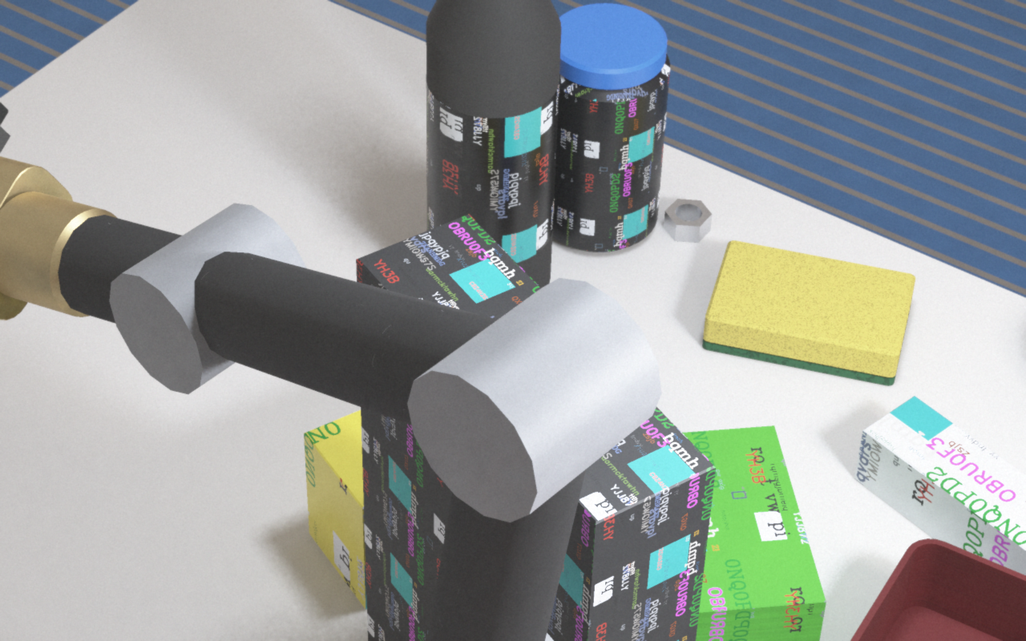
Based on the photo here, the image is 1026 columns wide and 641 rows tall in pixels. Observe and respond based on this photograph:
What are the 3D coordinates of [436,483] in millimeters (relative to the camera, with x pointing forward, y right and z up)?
(1051, -34, -74)

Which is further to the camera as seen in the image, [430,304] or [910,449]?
[910,449]

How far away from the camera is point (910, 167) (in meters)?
2.571

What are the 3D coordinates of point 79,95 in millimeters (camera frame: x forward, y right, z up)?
(1556, -289, 150)

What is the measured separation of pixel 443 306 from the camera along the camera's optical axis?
2.811 ft

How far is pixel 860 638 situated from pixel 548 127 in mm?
352

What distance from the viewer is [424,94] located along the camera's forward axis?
156.5 centimetres

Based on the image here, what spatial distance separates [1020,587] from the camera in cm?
119.3

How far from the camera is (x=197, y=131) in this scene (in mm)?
1531

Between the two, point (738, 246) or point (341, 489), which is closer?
point (341, 489)

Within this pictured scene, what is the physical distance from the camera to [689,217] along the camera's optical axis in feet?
4.832

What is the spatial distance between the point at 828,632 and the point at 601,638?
0.939ft

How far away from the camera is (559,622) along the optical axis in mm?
989

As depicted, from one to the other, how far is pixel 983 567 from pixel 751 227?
1.124ft

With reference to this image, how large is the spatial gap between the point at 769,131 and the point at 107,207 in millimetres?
1273

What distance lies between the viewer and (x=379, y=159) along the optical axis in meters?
1.514
